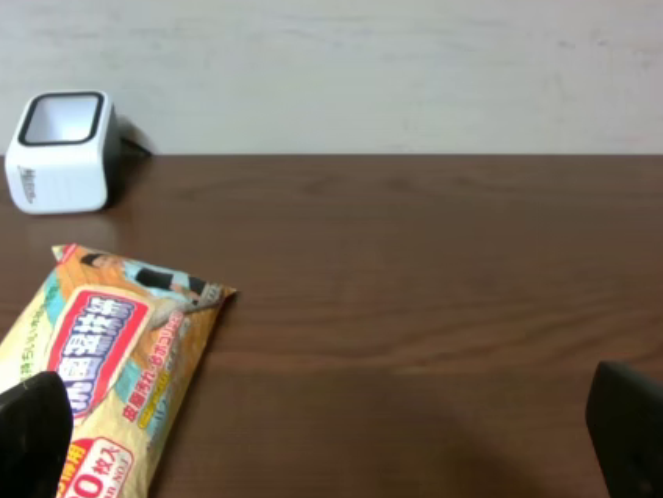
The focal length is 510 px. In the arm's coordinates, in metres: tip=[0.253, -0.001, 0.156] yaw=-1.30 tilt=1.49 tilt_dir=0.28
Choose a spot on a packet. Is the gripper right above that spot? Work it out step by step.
Packet: at (111, 328)
Going straight down, the gripper lands: below the image
Error right in the image ≈ -0.114 m
Error up in the image ≈ 0.145 m
Image right, in the arm's axes = (cos(yaw), sin(yaw)) = (cos(-1.30), sin(-1.30)) = (0.267, -0.964)
Image up, in the arm's axes = (-sin(yaw), cos(yaw)) = (0.964, 0.267)
Move = error right · image right + error up · image up = -0.114 · (0.267, -0.964) + 0.145 · (0.964, 0.267) = (0.109, 0.149) m
New position = tip + move = (0.253, -0.001) + (0.109, 0.149) = (0.362, 0.148) m
Distance to move = √(0.109² + 0.149²) = 0.185 m
Lined up (within 0.02 m)? 0.185 ≥ 0.02, so no
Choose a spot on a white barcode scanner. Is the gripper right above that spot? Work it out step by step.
White barcode scanner: at (63, 154)
Going straight down, the gripper lands: below the image
Error right in the image ≈ -0.239 m
Error up in the image ≈ 0.367 m
Image right, in the arm's axes = (cos(yaw), sin(yaw)) = (cos(-1.30), sin(-1.30)) = (0.267, -0.964)
Image up, in the arm's axes = (-sin(yaw), cos(yaw)) = (0.964, 0.267)
Move = error right · image right + error up · image up = -0.239 · (0.267, -0.964) + 0.367 · (0.964, 0.267) = (0.290, 0.328) m
New position = tip + move = (0.253, -0.001) + (0.290, 0.328) = (0.543, 0.327) m
Distance to move = √(0.290² + 0.328²) = 0.438 m
Lined up (within 0.02 m)? 0.438 ≥ 0.02, so no
